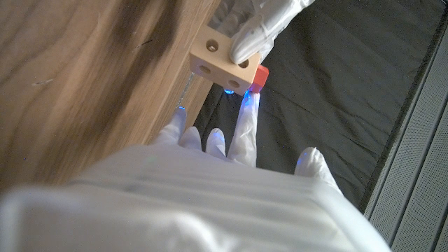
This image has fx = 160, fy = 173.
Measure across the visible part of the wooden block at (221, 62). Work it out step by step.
Actual size ≈ 3.4 cm
Edge pixels: (213, 80), (231, 45)
Apparent size = √((231 - 213)² + (80 - 45)²) = 39 px
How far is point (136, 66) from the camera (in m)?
0.20
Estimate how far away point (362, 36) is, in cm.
68.4
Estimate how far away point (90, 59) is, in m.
0.14
